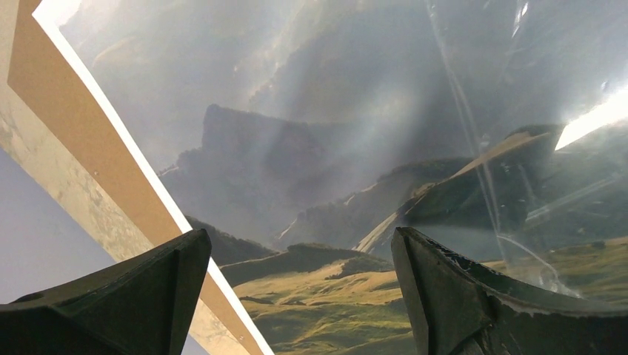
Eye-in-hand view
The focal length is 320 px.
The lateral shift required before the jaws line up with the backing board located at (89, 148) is 176 millimeters left.
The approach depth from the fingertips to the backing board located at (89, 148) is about 108 millimeters.
